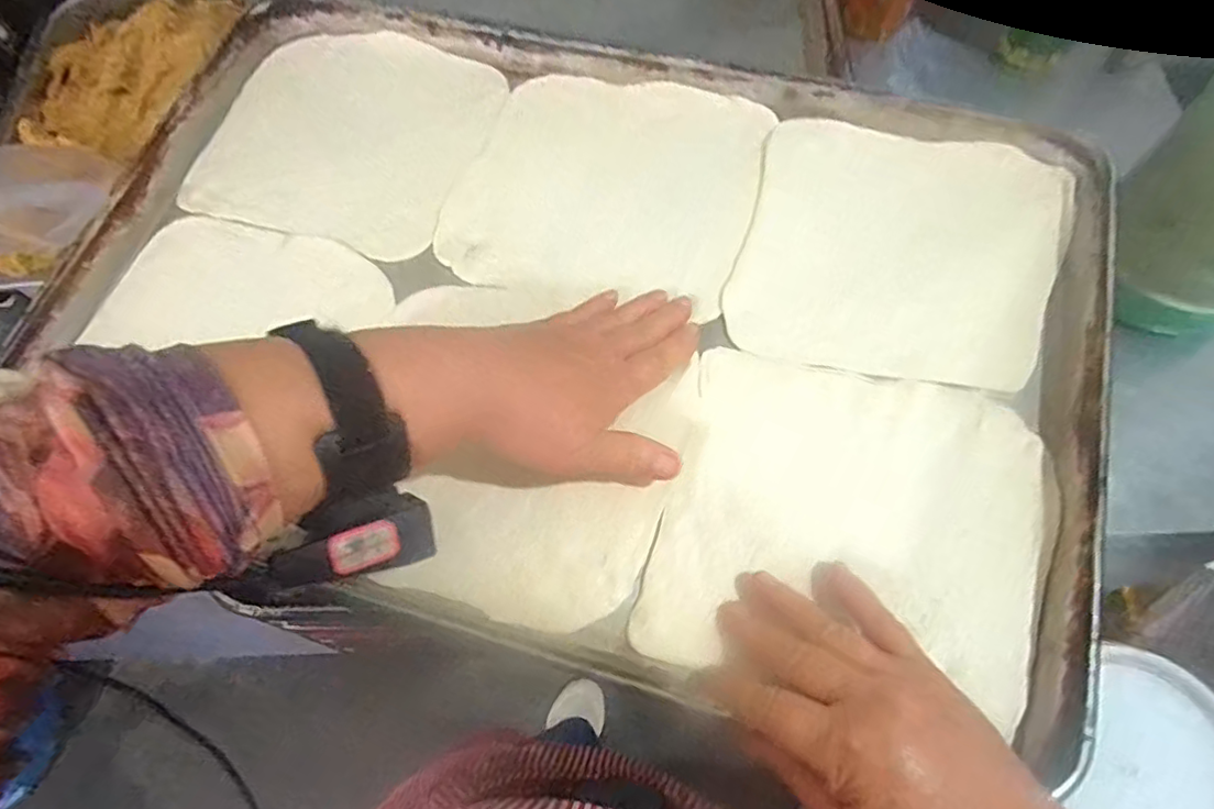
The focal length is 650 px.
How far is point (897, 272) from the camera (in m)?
0.396
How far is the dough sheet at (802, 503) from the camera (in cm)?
34.0
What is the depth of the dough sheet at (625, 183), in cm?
43.2
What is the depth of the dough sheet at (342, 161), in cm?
46.2
